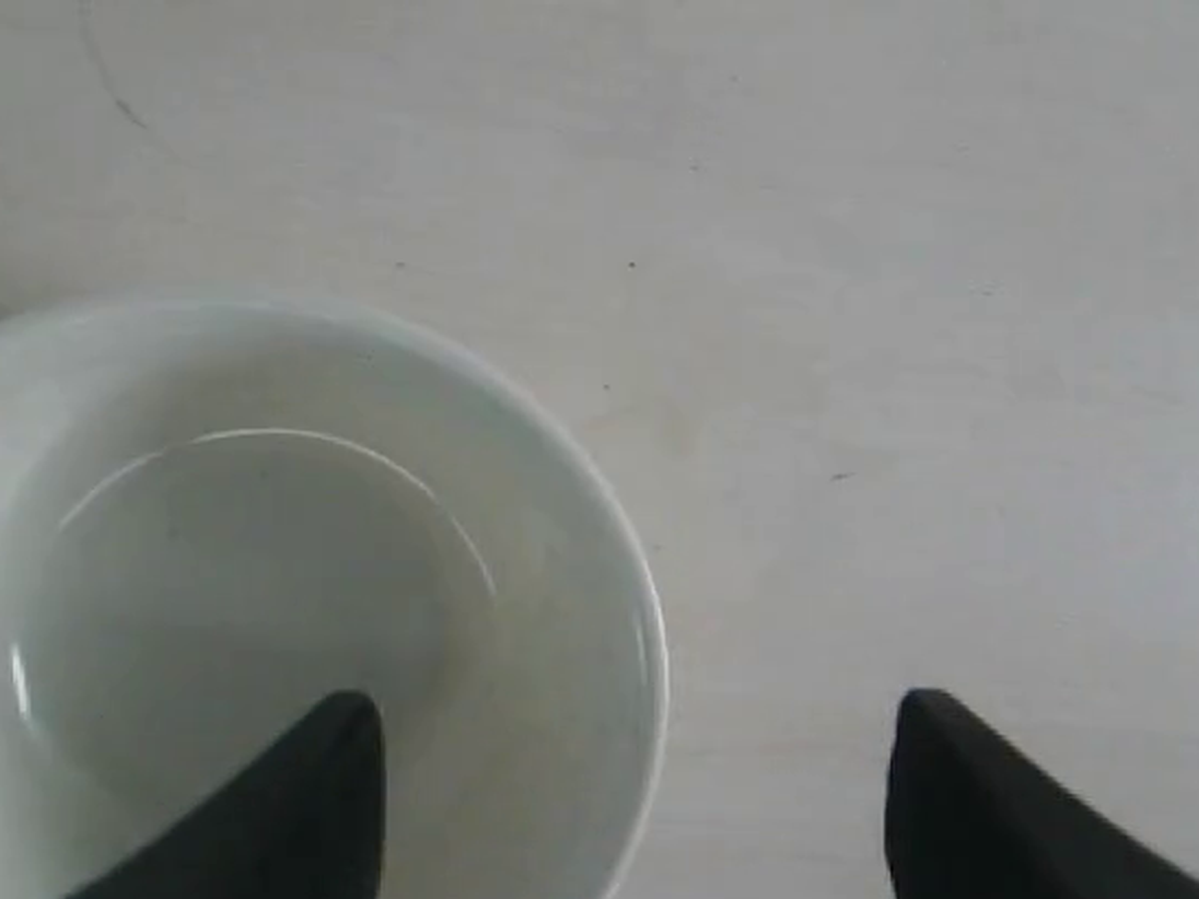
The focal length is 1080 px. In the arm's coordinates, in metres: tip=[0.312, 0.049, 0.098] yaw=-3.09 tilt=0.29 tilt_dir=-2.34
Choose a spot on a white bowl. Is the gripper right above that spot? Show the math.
White bowl: pixel (239, 508)
Spot straight below the gripper: (538, 564)
Error right in the picture ≈ -0.056 m
Error up in the picture ≈ 0.011 m
Picture right, in the arm's axes = (cos(yaw), sin(yaw)) = (cos(-3.09), sin(-3.09)) = (-0.999, -0.052)
Picture up, in the arm's axes = (-sin(yaw), cos(yaw)) = (0.052, -0.999)
Move = error right × picture right + error up × picture up = -0.056 × (-0.999, -0.052) + 0.011 × (0.052, -0.999) = (0.057, -0.008) m
New position = tip + move = (0.312, 0.049) + (0.057, -0.008) = (0.369, 0.041) m
Length of the move = √(0.057² + (-0.008)²) = 0.058 m
Lined up (within 0.02 m)? 0.058 ≥ 0.02, so no
